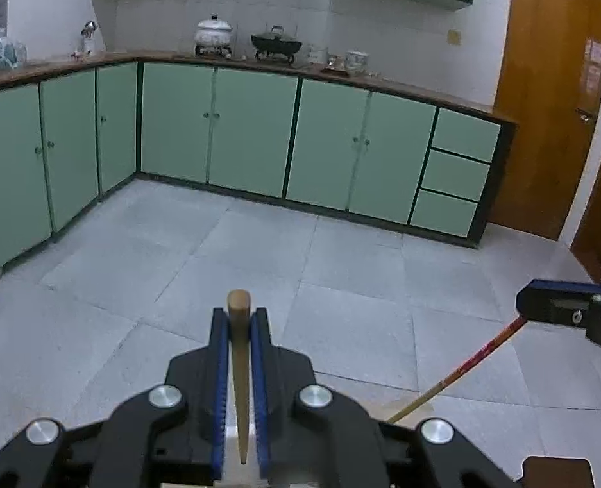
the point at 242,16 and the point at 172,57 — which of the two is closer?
the point at 172,57

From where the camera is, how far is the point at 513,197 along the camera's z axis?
2.582 m

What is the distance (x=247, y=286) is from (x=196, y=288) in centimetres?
20.8

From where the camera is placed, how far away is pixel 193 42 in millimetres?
2368

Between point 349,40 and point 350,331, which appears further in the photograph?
point 349,40

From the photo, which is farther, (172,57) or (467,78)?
(467,78)

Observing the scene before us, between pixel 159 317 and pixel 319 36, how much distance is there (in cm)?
195.7

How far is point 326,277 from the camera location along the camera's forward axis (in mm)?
1724

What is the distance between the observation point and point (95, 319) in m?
1.230

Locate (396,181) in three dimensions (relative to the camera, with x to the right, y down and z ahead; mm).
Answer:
(534, -337, 2108)

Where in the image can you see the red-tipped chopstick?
(461, 370)

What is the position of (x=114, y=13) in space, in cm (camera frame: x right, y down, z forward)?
(-128.9, -167.8, 226.6)

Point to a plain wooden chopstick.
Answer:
(240, 370)

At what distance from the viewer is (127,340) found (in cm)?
118.6

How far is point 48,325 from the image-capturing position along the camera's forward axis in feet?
3.728

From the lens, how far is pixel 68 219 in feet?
5.411

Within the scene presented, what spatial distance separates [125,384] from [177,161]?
1543 millimetres

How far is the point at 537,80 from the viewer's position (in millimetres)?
2168

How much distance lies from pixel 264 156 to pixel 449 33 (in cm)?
145.2
